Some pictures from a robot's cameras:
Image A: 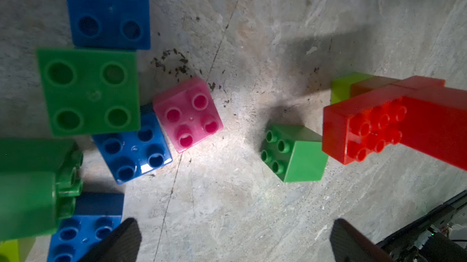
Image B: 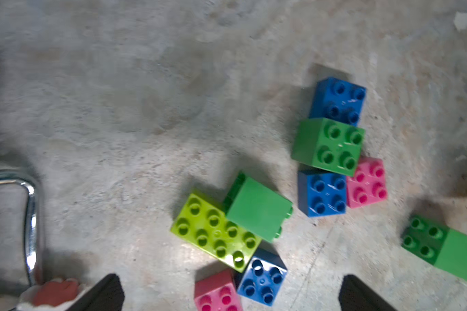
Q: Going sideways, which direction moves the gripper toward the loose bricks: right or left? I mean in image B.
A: Right.
